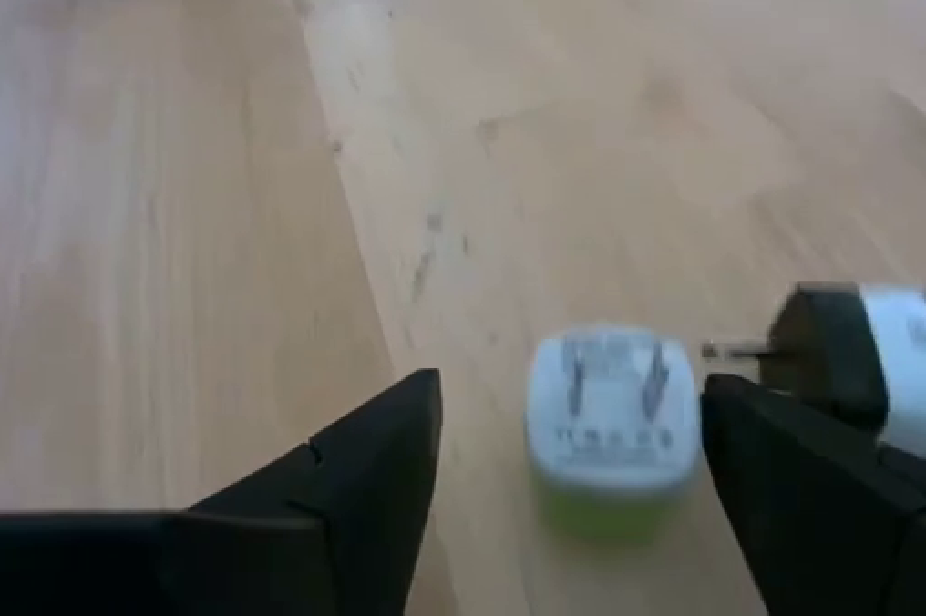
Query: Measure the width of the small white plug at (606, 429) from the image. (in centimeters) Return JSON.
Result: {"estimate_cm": 2.8}
